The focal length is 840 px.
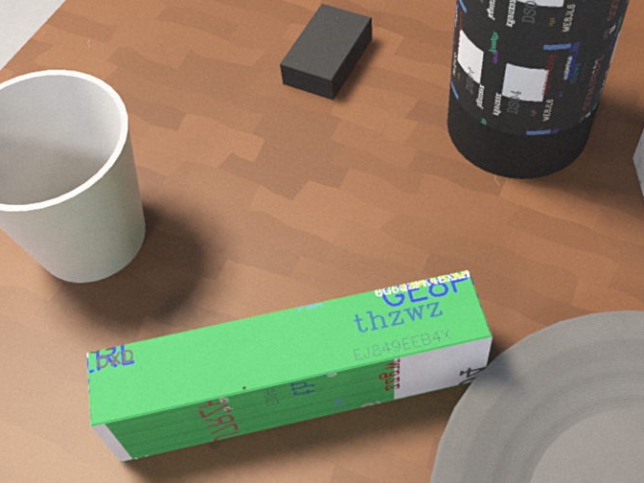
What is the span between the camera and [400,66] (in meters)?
0.558

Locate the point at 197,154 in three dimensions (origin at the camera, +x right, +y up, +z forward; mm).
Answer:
(-77, 54, 529)

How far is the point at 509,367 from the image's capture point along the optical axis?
0.414m

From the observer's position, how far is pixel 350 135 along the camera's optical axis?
528 mm

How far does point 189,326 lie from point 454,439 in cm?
15.8

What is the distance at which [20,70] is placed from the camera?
58.0 cm

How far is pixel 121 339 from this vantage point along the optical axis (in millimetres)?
461

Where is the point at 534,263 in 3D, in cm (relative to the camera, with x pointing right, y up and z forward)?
(11.9, -1.2, 46.9)

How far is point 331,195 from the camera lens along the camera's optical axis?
50.4 cm

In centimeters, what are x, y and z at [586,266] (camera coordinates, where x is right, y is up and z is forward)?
(14.7, -1.4, 46.5)

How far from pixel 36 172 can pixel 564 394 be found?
314mm

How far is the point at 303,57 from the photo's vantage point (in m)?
0.542

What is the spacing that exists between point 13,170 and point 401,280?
224 mm

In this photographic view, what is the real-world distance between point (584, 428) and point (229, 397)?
0.174 metres

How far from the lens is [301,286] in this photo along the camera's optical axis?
47.1 cm

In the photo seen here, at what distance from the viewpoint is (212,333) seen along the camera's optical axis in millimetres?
402
